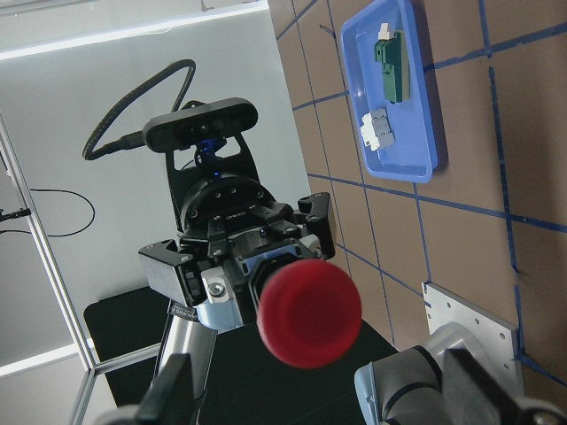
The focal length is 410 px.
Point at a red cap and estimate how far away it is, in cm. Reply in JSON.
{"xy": [311, 314], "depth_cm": 14.2}
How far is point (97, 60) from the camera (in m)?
1.855
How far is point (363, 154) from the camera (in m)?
0.965
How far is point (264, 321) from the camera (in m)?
0.143
